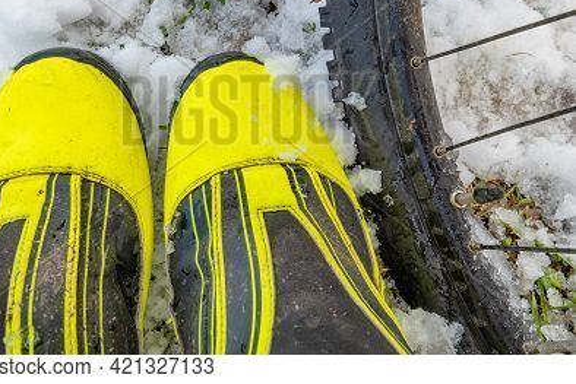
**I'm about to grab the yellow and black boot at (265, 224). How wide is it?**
0.115 metres

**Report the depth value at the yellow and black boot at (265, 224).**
0.570 metres

